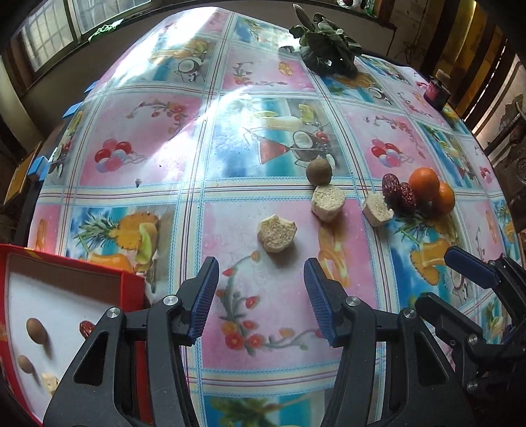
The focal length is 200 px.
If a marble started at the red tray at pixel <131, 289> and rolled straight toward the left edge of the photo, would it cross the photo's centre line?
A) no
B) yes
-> A)
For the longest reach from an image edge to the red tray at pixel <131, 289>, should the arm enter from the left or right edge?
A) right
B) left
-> A)
